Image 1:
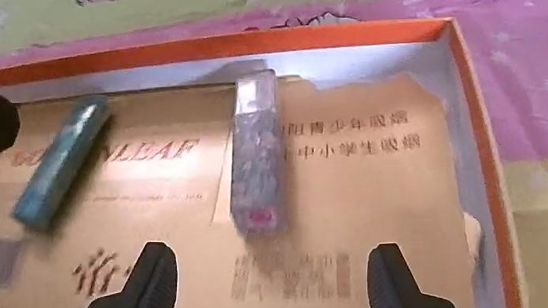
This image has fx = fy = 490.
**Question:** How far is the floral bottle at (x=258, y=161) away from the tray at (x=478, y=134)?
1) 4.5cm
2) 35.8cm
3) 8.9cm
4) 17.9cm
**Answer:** 3

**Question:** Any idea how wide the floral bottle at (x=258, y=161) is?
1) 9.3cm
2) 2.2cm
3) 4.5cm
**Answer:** 2

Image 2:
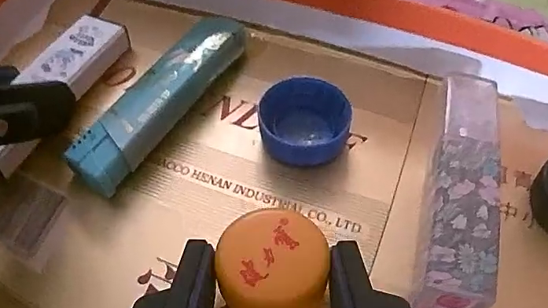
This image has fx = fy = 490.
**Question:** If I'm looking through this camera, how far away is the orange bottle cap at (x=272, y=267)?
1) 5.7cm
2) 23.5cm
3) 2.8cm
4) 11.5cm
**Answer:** 4

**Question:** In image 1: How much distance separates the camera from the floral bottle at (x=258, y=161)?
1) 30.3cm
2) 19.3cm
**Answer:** 2

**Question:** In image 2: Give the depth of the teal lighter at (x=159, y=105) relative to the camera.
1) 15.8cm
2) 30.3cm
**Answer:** 1

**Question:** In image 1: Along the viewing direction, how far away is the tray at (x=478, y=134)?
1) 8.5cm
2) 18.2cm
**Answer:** 2

